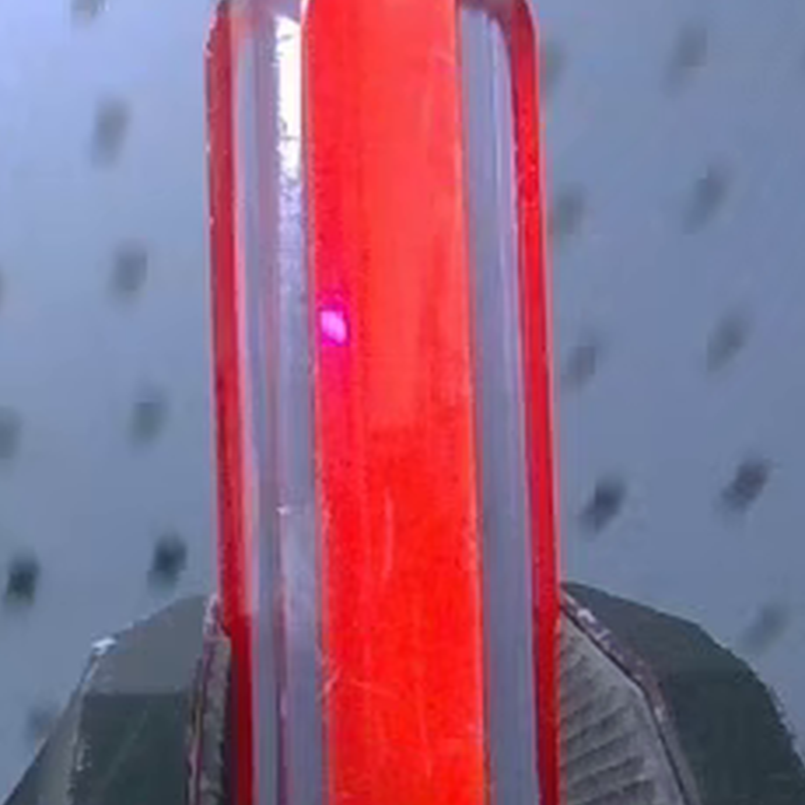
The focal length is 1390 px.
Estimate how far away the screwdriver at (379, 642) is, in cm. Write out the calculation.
Physical size ≈ 2.1 cm
Endpoints: (232, 647), (550, 638)
Size in the image = √((550 - 232)² + (647 - 638)²) = 318 px
Distance from the camera = focal length · physical size / size in the image = 1390 · 2.1 / 318 = 9.2 cm
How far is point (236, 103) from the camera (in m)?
0.093
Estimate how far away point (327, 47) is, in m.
0.087
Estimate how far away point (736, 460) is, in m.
0.237
